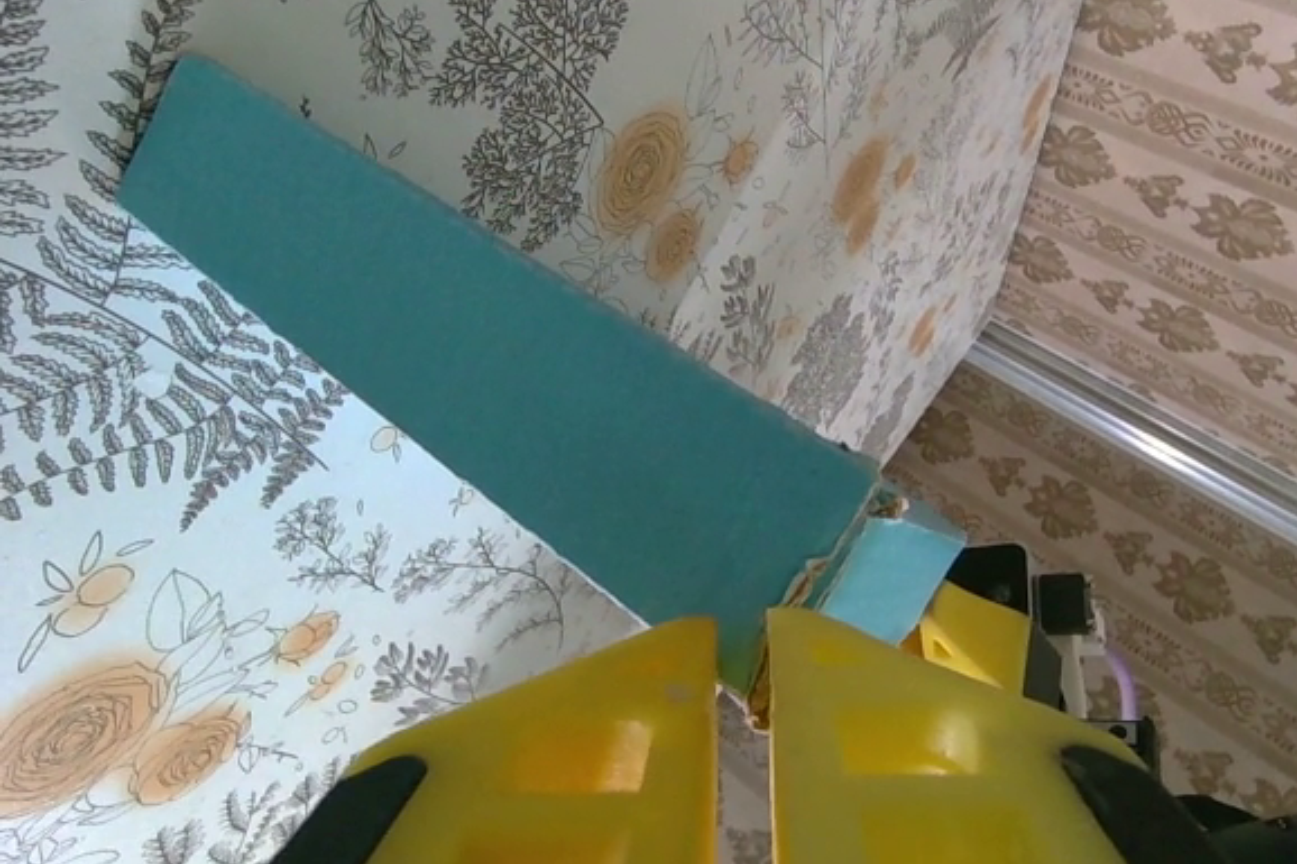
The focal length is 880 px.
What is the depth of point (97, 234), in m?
0.142
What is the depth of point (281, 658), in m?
0.238
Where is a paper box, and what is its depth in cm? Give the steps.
Location: (497, 380)
Endpoints: (424, 445), (535, 260)
Apparent size = sqrt((535 - 424)^2 + (445 - 260)^2) = 216 px
Real size ≈ 2.7 cm
Distance from the camera = focal length * real size / apparent size = 880 * 2.7 / 216 = 11.0 cm
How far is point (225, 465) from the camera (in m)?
0.188
